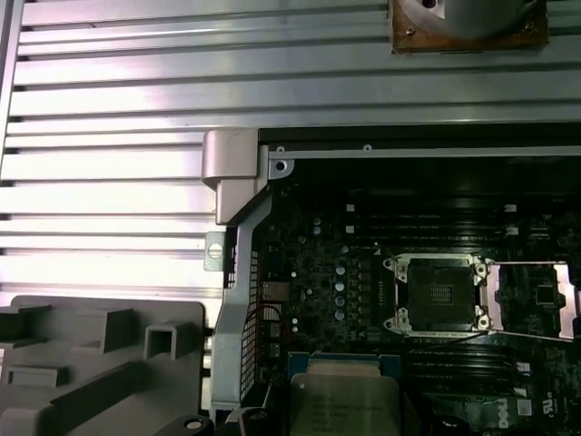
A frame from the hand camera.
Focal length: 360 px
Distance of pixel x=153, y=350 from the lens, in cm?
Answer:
33.1 cm
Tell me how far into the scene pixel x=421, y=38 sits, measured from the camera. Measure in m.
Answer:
0.373 m
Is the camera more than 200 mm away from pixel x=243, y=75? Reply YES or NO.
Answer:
YES
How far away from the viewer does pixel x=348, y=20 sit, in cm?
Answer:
39.2 cm
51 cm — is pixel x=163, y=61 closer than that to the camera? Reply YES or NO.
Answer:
YES
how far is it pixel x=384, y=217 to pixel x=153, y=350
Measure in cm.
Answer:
24.6 cm
